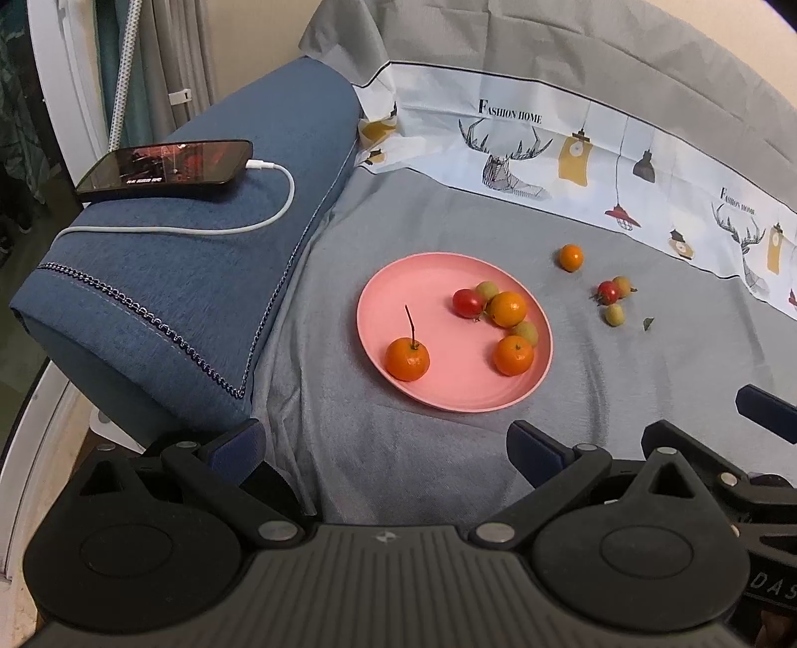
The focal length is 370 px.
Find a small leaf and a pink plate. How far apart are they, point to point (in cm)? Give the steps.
Small leaf: at (648, 323), depth ≈ 40.8 cm
Pink plate: at (429, 293), depth ≈ 40.0 cm
Gap across the image ≈ 30.5 cm
Depth gap = 40.8 − 40.0 = 0.8 cm
Total distance = √(gap across the image² + depth gap²) = √(30.5² + 0.8²) = 30.5 cm
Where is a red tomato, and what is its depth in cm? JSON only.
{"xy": [467, 302], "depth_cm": 37.5}
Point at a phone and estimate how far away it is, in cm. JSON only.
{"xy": [167, 166], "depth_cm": 24.5}
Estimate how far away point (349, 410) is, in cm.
31.2
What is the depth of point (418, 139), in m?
0.616
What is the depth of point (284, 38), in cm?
68.0
